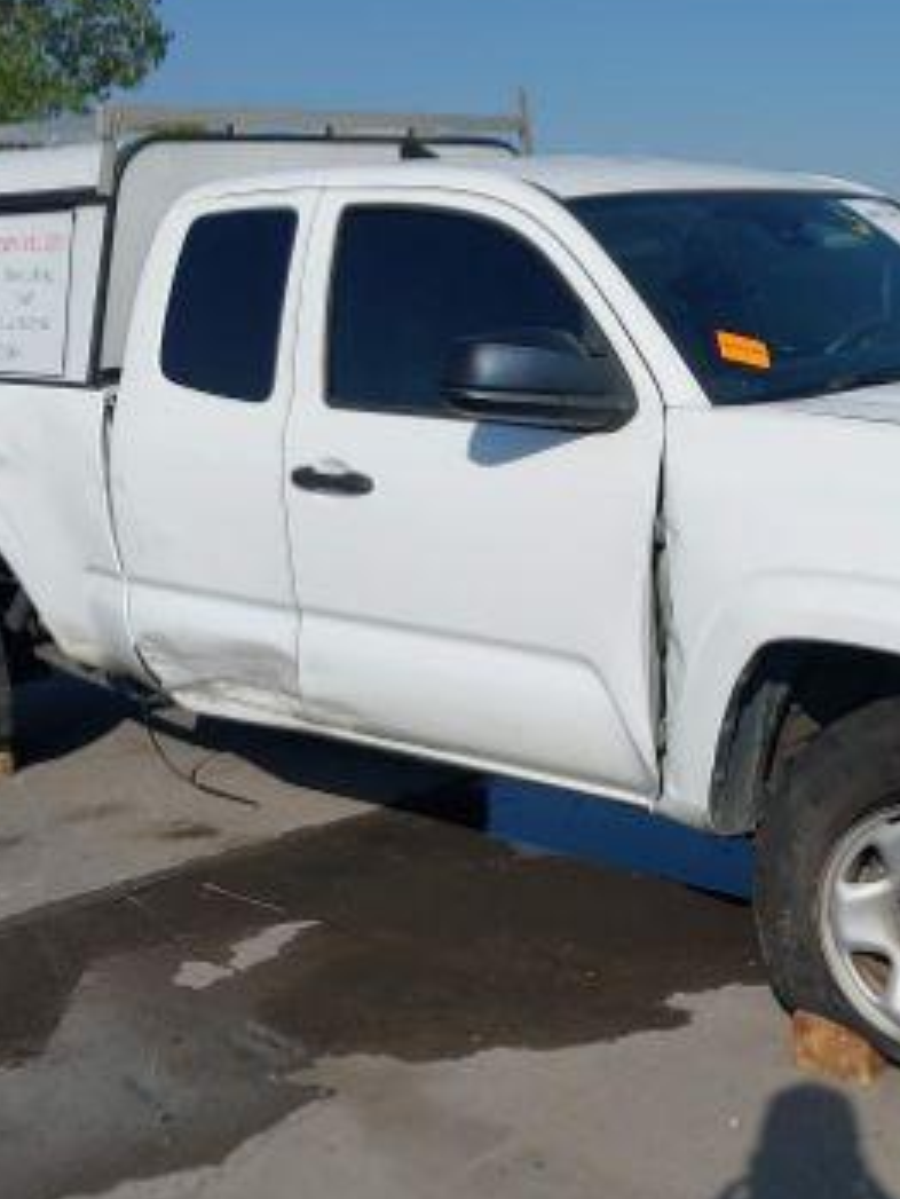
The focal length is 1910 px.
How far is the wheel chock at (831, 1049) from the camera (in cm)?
416.4
